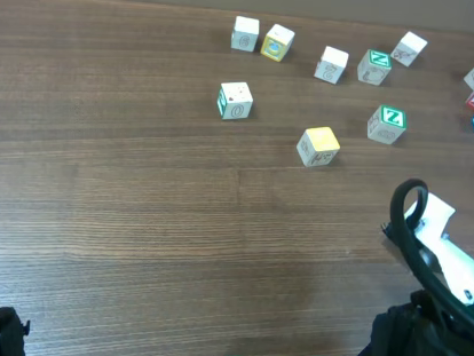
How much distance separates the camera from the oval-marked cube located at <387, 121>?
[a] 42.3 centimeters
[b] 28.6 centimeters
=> a
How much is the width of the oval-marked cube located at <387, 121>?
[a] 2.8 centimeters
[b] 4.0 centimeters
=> b
